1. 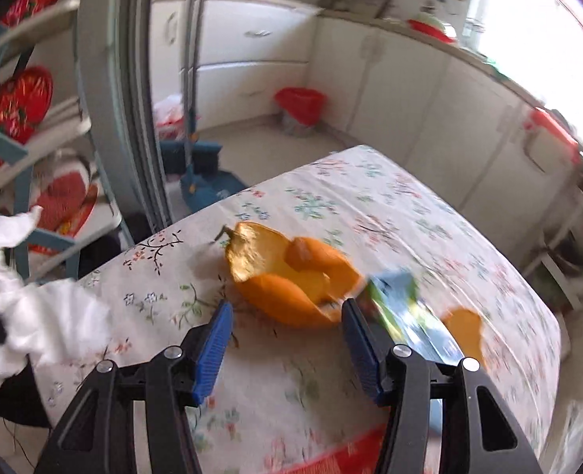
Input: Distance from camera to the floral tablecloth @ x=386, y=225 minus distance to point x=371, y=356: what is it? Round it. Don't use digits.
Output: Nineteen centimetres.
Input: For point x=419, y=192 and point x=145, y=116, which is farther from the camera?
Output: Point x=145, y=116.
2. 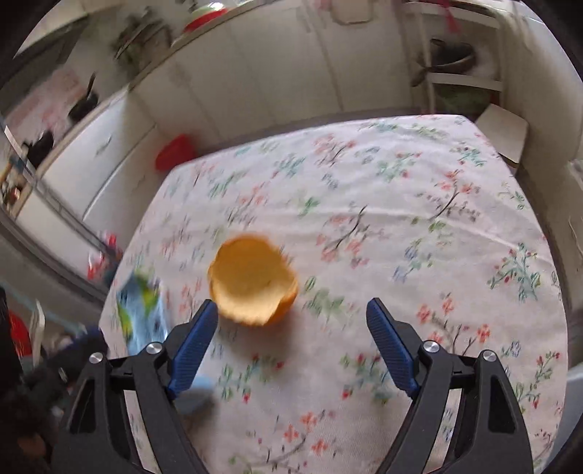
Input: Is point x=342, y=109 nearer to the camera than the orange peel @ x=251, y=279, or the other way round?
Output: The orange peel @ x=251, y=279.
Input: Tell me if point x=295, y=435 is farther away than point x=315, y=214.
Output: No.
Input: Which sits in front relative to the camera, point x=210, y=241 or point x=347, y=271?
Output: Point x=347, y=271.
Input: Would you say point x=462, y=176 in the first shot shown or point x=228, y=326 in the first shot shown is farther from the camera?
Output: Point x=462, y=176 in the first shot shown.
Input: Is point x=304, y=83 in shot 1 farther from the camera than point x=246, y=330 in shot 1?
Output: Yes.
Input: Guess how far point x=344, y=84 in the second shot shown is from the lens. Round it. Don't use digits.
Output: Eighty-four centimetres.
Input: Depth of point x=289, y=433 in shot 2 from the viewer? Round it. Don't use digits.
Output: Eleven centimetres.
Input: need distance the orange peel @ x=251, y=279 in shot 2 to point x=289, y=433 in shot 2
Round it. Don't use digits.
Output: Eleven centimetres.
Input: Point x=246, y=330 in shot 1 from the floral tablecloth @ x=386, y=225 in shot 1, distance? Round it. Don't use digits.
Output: Nineteen centimetres.
